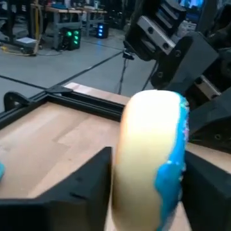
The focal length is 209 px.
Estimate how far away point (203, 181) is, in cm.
7.3
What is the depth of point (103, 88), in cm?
296.3
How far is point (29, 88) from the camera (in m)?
2.627
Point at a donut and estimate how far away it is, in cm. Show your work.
Position in the image: (149, 154)
Edges: (113, 158), (185, 163)
Size in the image = sqrt((185 - 113)^2 + (163 - 158)^2) = 72 px
Actual size ≈ 2.9 cm
Depth = focal length * actual size / size in the image = 209 * 2.9 / 72 = 8.4 cm
